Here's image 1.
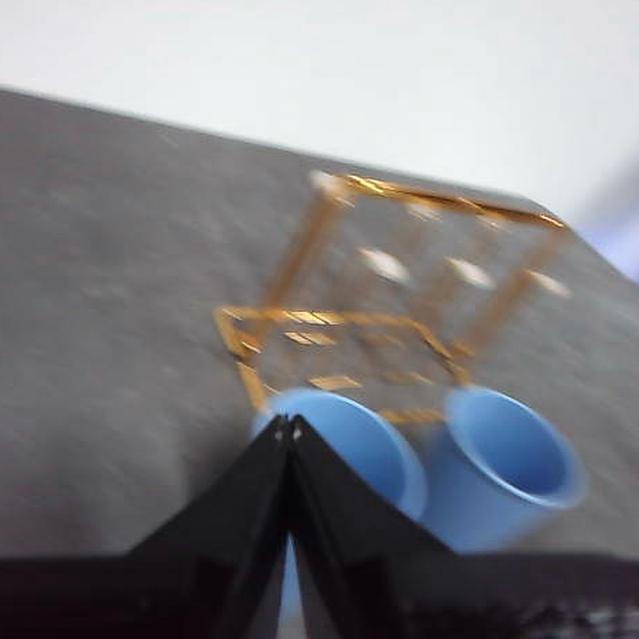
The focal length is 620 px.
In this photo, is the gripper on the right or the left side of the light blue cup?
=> left
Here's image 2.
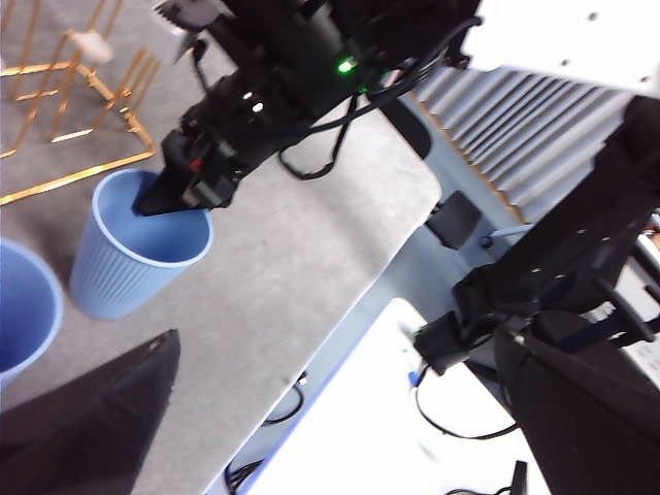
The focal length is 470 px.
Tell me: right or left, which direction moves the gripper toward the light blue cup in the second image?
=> left
